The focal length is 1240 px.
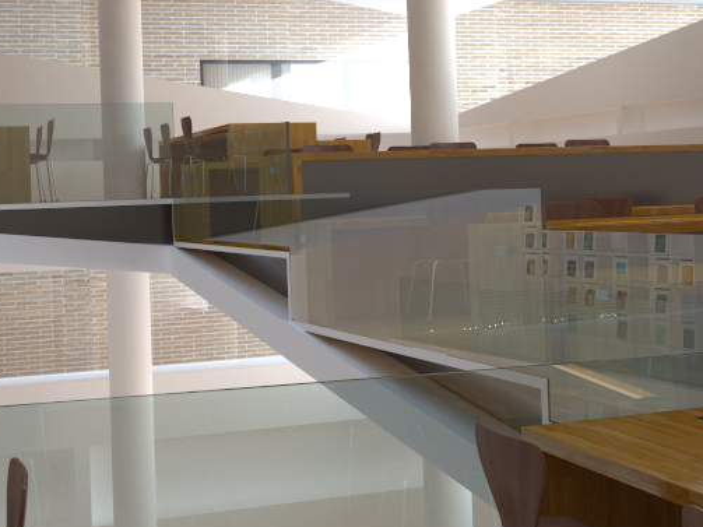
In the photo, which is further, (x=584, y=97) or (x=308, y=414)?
(x=584, y=97)

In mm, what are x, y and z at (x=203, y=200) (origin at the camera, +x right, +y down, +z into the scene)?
(-1098, -468, 9181)

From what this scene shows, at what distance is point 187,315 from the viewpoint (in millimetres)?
14806

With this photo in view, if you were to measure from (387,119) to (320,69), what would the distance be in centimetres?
104

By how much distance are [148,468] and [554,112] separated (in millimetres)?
9526

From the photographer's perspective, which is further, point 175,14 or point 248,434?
point 175,14

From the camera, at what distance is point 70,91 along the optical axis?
13985 millimetres

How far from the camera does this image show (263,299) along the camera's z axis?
8.24 meters

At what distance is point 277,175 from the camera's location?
7.74 metres

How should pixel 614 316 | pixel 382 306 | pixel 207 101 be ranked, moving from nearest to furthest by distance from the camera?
pixel 614 316 < pixel 382 306 < pixel 207 101

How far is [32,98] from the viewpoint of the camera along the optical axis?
13.8 metres

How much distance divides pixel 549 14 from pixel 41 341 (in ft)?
22.2

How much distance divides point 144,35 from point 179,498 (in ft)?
37.9

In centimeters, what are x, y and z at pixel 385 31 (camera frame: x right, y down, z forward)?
(42, -293, 1547)

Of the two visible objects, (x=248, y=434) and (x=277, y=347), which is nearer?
(x=248, y=434)

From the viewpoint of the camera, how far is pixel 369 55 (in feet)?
50.6

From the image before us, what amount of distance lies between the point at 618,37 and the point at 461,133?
3870 millimetres

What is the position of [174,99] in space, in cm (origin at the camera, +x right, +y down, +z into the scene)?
(-207, -191, 1438)

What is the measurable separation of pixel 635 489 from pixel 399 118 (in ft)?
39.3

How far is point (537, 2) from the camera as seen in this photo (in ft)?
42.4

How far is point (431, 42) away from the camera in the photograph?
10888 mm

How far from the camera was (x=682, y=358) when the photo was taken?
13.1 ft

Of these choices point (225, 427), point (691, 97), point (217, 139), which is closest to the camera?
point (225, 427)
